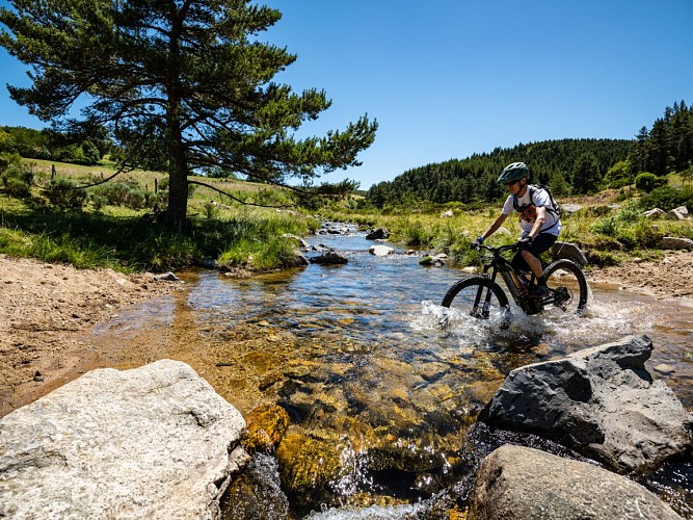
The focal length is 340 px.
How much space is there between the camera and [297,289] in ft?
30.9

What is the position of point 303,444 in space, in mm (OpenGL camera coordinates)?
(-407, -1757, -3278)

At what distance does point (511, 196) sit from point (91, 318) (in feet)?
26.3

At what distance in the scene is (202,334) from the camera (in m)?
5.71

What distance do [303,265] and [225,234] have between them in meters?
3.64

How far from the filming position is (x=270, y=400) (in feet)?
12.7

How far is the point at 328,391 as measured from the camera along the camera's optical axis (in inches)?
163

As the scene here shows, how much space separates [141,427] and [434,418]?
2780 millimetres

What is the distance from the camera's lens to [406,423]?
361cm

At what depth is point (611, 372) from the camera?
3846mm

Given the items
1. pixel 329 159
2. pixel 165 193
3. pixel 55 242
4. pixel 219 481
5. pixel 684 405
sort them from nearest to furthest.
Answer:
pixel 219 481 → pixel 684 405 → pixel 55 242 → pixel 329 159 → pixel 165 193

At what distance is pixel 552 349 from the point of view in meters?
5.52

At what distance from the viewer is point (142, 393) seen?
3110 millimetres

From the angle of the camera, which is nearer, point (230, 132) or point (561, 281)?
point (561, 281)

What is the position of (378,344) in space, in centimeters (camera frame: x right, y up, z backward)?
(52, -137, -558)

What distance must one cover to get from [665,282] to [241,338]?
1140cm

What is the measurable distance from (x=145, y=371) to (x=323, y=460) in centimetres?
196

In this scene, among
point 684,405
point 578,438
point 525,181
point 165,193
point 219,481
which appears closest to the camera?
point 219,481

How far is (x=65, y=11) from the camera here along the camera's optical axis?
41.0 ft

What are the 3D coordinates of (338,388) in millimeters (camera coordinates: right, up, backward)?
(-103, -1567, -4202)

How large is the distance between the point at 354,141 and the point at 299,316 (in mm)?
8616

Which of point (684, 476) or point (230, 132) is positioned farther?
point (230, 132)

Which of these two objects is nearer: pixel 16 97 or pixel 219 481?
pixel 219 481
